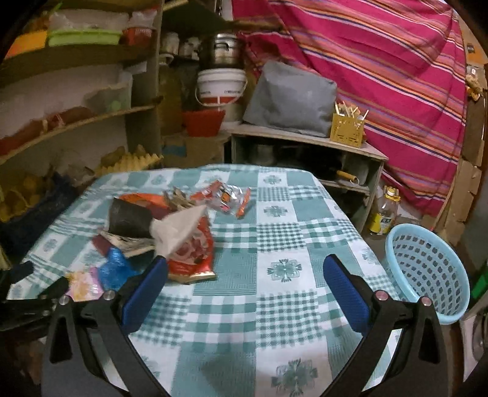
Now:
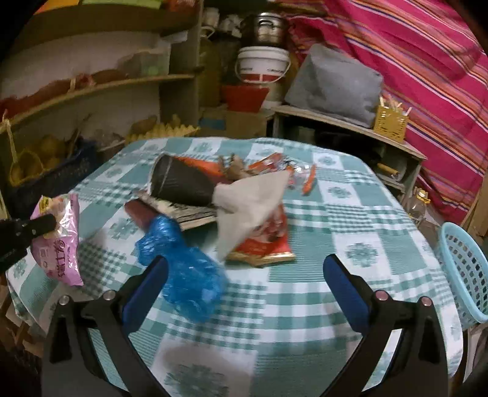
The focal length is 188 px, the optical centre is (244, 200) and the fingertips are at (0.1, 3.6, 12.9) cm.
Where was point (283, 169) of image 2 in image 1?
[220, 196]
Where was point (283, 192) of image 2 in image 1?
[197, 223]
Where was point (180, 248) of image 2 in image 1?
[126, 271]
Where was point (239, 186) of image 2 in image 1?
[167, 221]
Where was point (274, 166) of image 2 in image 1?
[212, 195]
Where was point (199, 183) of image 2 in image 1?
[141, 219]
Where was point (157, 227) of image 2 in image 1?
[111, 256]
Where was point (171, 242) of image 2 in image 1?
[120, 267]
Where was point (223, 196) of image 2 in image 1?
[156, 230]
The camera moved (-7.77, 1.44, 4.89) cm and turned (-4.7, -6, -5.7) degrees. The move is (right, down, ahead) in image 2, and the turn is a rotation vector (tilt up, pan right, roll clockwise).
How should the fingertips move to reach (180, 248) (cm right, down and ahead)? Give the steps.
In image 1: (126, 271)
Lens distortion: too large to triangulate
Estimated depth ≈ 16.6 cm
Right of the camera ≈ -6.1 cm
Down from the camera ≈ 4.5 cm
Offset = (right, down, depth) − fingertips = (-6.1, 4.5, 16.6) − (0.1, 3.6, 12.9) = (-6.2, 0.9, 3.7) cm
Between the fingers? no
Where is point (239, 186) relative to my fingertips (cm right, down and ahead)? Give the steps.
In image 1: (167, 221)
Lens distortion: too large to triangulate
Estimated depth ≈ 20.5 cm
Right of the camera = (x − centre x) × depth ÷ focal length = (239 − 244) × 20.5 ÷ 188 = -0.5 cm
Down from the camera = (y − centre y) × depth ÷ focal length = (186 − 200) × 20.5 ÷ 188 = -1.5 cm
Offset = (right, down, depth) − fingertips = (-0.5, -1.5, 20.5) − (0.1, 3.6, 12.9) = (-0.6, -5.1, 7.6) cm
Between the fingers? no
